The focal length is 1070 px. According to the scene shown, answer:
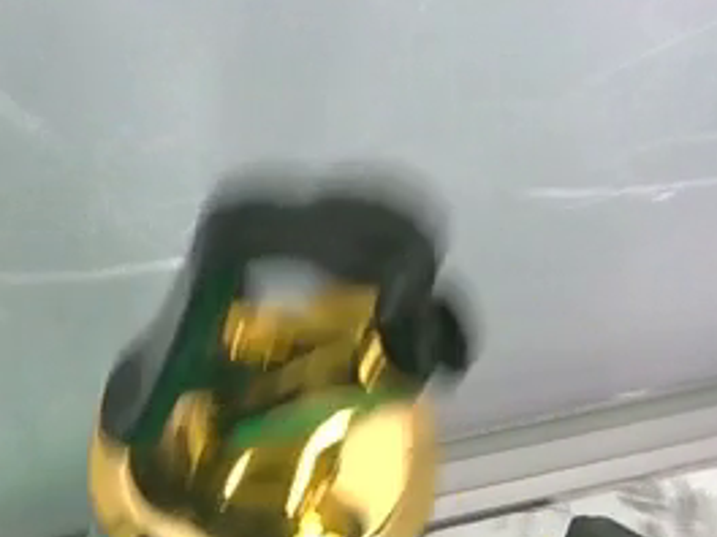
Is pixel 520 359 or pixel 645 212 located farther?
pixel 520 359

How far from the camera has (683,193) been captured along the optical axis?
297 mm

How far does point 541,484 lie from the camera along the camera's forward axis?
1.306 feet

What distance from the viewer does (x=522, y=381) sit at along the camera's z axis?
15.23 inches

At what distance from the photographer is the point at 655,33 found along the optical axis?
0.747 ft

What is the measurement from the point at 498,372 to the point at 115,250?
17.5 cm

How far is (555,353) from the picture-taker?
1.227 ft

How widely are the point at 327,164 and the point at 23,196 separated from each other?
6.4 centimetres

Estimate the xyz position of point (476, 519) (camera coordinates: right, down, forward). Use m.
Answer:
(0.043, 0.092, 0.387)

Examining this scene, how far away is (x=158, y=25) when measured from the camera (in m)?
0.182

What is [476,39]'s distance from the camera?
0.212 meters

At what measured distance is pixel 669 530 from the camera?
0.391 meters

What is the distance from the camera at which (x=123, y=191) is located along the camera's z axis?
0.220 meters

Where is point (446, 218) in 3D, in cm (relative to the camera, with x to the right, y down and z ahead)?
(2.1, -1.2, 27.0)

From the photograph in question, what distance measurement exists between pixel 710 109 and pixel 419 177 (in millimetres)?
70

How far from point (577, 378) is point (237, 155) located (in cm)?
21.8

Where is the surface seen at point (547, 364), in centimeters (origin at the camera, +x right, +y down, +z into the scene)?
(6.6, 3.4, 37.9)

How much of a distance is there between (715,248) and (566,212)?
73 millimetres

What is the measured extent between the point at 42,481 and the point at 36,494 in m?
0.012
